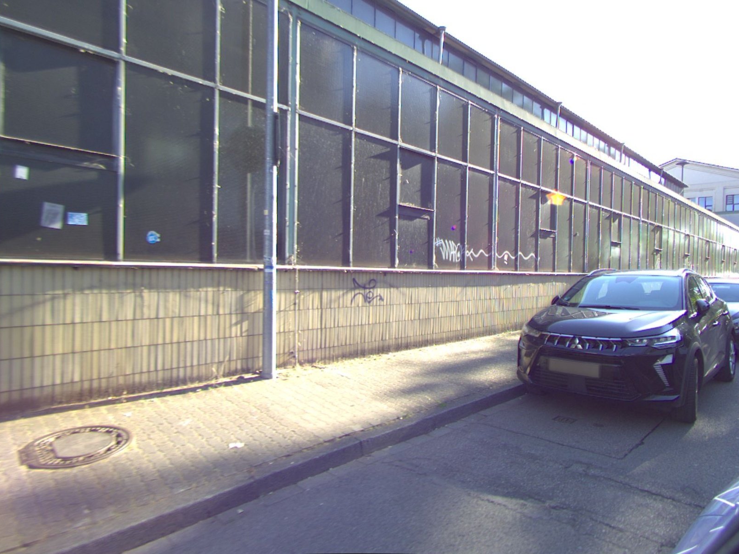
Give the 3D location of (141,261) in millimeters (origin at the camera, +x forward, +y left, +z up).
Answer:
(4552, 2291, 148)

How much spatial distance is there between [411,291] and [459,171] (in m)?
2.51

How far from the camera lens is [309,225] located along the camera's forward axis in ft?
19.8

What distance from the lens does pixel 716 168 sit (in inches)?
2025

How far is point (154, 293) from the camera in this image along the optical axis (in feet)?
15.0

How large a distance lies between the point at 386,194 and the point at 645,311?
3751 mm

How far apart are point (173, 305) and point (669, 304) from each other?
216 inches

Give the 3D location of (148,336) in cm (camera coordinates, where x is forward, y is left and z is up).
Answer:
(454, 220, -57)

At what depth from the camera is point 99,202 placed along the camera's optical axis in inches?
169

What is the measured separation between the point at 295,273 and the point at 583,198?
381 inches

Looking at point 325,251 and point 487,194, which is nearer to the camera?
point 325,251

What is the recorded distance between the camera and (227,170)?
5164mm

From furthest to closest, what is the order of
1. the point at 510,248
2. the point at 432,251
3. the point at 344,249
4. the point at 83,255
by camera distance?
the point at 510,248
the point at 432,251
the point at 344,249
the point at 83,255

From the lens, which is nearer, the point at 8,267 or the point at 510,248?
the point at 8,267

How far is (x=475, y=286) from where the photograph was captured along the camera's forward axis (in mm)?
8689

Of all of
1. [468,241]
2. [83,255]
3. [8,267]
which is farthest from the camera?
[468,241]

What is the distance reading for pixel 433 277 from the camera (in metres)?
7.75

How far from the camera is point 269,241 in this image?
17.0 feet

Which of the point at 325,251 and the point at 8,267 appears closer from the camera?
the point at 8,267

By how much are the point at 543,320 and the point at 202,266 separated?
3.86 meters

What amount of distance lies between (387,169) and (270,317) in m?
3.04

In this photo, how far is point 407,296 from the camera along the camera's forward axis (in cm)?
731

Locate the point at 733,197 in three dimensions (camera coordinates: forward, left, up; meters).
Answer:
(50.56, -39.62, 8.33)
